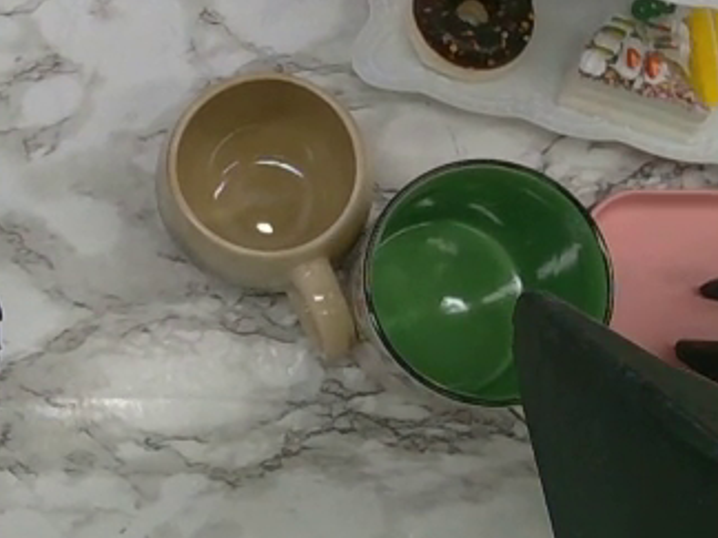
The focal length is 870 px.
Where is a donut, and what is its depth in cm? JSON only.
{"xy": [475, 14], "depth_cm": 47.4}
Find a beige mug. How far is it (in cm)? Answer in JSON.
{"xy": [264, 173], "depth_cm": 45.2}
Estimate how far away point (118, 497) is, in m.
0.431
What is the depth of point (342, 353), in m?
0.388
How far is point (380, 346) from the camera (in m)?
0.348
